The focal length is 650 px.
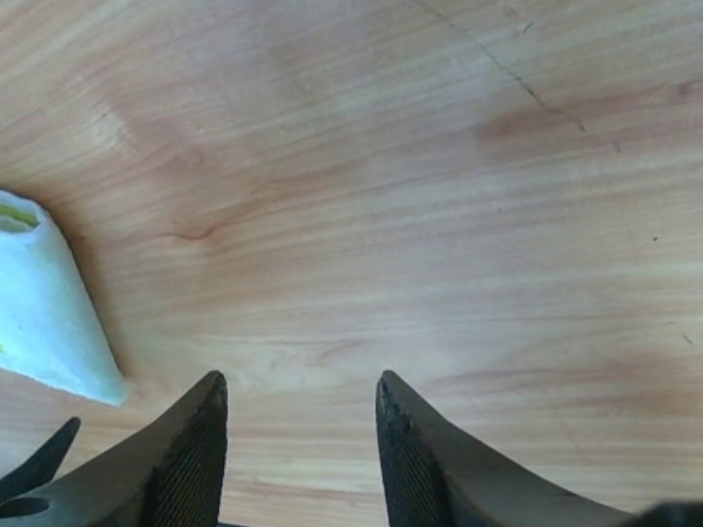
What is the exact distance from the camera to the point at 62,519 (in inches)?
2.50

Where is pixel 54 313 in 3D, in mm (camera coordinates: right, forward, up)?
(-126, 263, -21)

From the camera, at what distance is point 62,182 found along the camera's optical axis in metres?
0.220

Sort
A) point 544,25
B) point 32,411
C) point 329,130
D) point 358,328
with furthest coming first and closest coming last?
point 32,411 > point 358,328 > point 329,130 > point 544,25

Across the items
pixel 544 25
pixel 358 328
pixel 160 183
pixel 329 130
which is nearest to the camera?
pixel 544 25

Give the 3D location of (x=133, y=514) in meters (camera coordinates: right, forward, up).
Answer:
(-0.024, 0.068, -0.028)

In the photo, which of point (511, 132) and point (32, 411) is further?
point (32, 411)

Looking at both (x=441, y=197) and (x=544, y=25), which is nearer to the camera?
(x=544, y=25)

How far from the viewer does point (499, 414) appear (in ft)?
0.775

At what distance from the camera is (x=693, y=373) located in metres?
0.188

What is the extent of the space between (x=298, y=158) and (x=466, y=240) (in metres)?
0.051

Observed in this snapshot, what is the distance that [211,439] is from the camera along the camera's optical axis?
0.380 feet

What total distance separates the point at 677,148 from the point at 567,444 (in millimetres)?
131

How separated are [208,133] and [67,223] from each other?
90 mm

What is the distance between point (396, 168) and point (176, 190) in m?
0.075

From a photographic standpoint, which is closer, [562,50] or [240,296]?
[562,50]

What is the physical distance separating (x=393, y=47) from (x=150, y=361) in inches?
8.27

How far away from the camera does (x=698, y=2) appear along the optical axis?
12.0 centimetres

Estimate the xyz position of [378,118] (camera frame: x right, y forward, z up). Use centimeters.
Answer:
(0.6, 16.0, 3.5)

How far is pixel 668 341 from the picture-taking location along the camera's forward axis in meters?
0.183

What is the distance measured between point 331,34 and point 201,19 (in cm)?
3.3

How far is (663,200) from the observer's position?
0.497ft

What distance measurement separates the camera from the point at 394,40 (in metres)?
0.144
